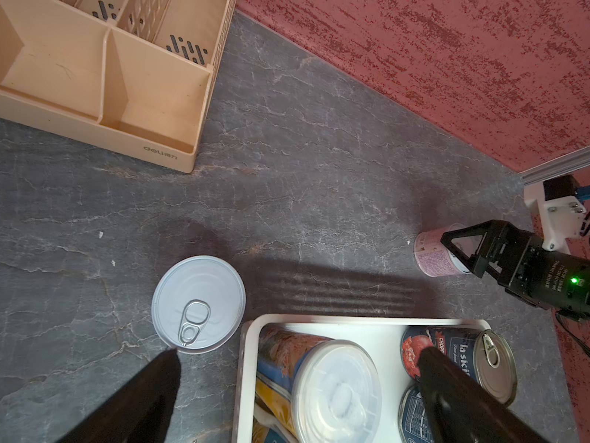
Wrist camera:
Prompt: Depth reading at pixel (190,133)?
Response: 30.3 cm

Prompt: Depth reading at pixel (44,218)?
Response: 23.3 cm

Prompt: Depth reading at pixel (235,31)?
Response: 38.4 cm

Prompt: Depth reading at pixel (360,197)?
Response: 40.7 cm

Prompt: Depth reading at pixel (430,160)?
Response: 51.7 cm

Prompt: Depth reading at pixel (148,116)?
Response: 28.7 cm

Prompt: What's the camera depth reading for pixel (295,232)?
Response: 34.0 cm

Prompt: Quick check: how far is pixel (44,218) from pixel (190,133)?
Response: 15.9 cm

